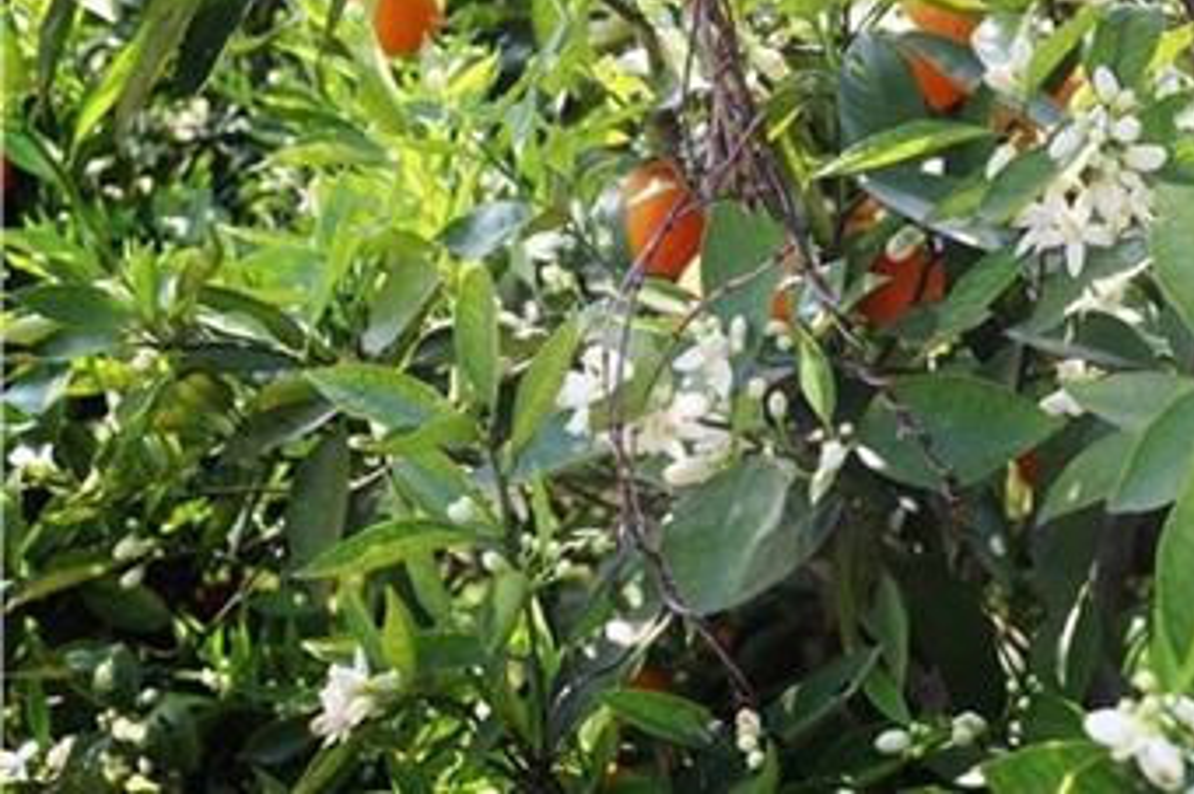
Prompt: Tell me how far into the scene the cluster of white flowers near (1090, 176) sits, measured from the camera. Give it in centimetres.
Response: ~145.4cm

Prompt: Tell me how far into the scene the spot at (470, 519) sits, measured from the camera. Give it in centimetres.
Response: ~151.8cm

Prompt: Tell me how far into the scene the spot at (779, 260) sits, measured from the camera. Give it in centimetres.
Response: ~149.7cm

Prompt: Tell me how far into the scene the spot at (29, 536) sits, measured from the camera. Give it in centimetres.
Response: ~184.4cm

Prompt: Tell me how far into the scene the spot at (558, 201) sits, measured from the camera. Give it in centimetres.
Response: ~174.1cm

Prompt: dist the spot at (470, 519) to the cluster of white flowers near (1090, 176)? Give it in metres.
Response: ~0.276m

